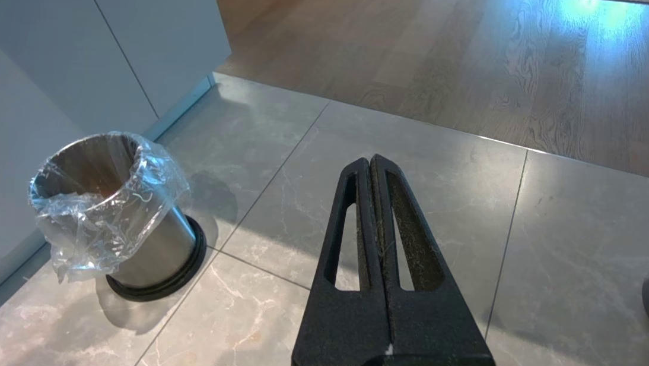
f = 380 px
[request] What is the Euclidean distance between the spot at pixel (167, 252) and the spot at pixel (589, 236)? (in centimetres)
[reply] about 88.8 centimetres
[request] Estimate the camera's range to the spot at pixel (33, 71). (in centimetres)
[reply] about 74.5 centimetres
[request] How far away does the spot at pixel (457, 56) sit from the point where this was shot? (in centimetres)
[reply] about 126.2 centimetres
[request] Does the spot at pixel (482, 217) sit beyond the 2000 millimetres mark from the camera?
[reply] nope
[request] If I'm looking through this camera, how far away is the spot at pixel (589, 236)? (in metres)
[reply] about 0.796 metres
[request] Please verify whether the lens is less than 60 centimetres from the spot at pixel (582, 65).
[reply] nope
